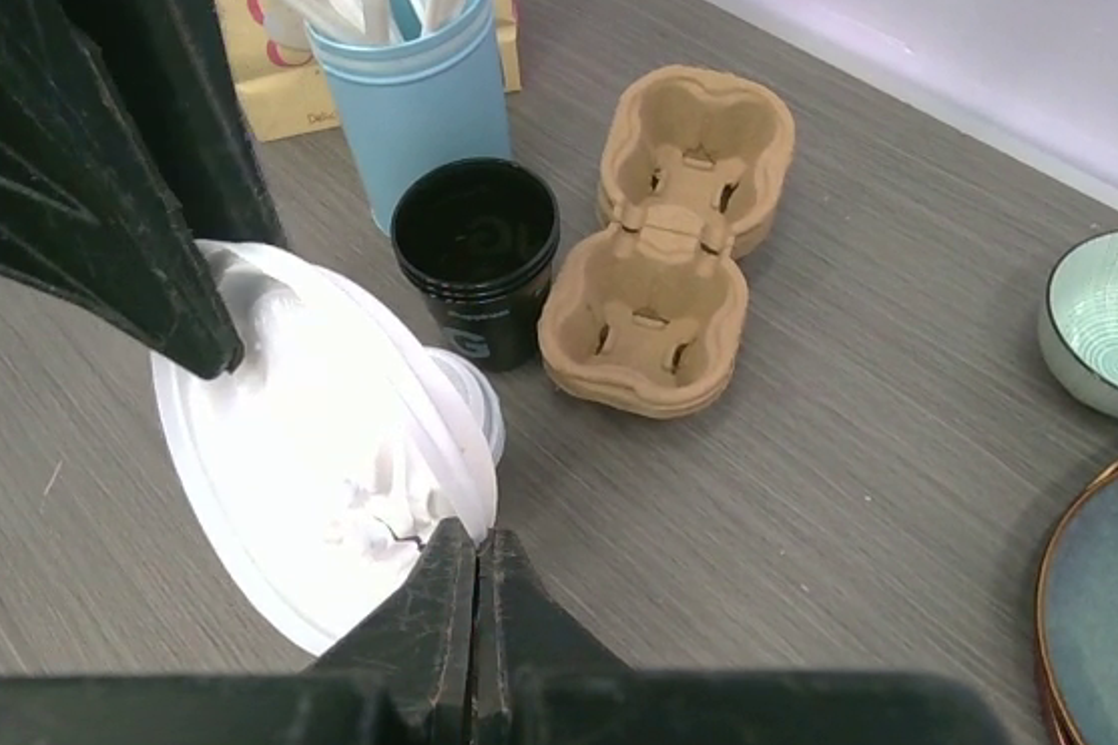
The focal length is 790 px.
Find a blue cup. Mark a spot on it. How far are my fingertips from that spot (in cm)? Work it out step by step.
Where the fingertips would meet: at (476, 548), depth ≈ 14.9 cm
Blue cup: at (418, 101), depth ≈ 43.5 cm
Forward = object depth - fingertip depth = 43.5 - 14.9 = 28.6 cm
Right of the fingertips ≈ -3.7 cm
Down from the fingertips ≈ -21.3 cm
Straight-line distance = sqrt(forward^2 + right^2 + down^2) = sqrt(28.6^2 + (-3.7)^2 + (-21.3)^2) = 35.9 cm
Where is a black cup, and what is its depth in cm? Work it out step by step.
Location: (476, 223)
Opposite edges: (394, 246), (550, 275)
Apparent size = sqrt((550 - 394)^2 + (275 - 246)^2) = 159 px
Actual size ≈ 8.4 cm
Distance = focal length * actual size / apparent size = 790 * 8.4 / 159 = 41.7 cm
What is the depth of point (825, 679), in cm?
3.4
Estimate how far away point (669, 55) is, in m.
0.602
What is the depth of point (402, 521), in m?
0.164
